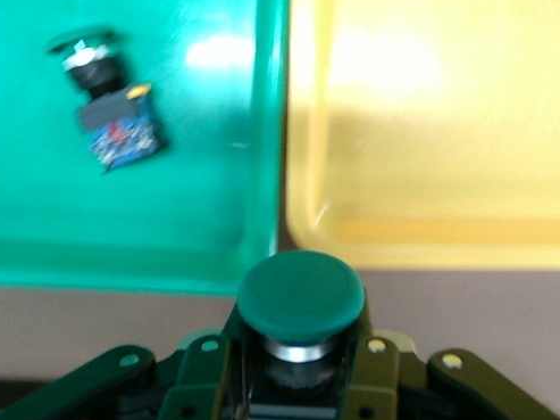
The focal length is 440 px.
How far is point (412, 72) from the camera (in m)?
0.28
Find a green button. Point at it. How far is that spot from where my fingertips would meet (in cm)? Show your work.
Where the fingertips would meet: at (306, 314), depth ≈ 16.4 cm
Green button: at (299, 297), depth ≈ 12.5 cm
Forward = object depth - fingertip depth = 12.5 - 16.4 = -3.9 cm
Right of the fingertips ≈ 0.0 cm
Down from the fingertips ≈ -1.9 cm
Straight-line distance = √(forward² + right² + down²) = √((-3.9)² + 0.0² + (-1.9)²) = 4.3 cm
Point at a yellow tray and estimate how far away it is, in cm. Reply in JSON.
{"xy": [493, 39], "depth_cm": 28.2}
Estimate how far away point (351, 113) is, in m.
0.28
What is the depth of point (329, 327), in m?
0.12
